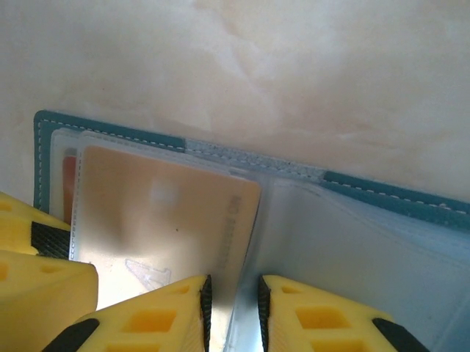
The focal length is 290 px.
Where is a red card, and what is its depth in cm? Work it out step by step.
Location: (68, 183)
Edge pixels: (69, 156), (69, 224)
Apparent size = 224 - 156 = 68 px
Actual size ≈ 2.5 cm
Distance from the camera = focal length × actual size / apparent size = 290 × 2.5 / 68 = 10.7 cm
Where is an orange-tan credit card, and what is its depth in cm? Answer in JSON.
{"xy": [161, 213], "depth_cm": 9.1}
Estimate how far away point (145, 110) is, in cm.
9.3
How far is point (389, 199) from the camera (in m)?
0.08
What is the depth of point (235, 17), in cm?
7.8
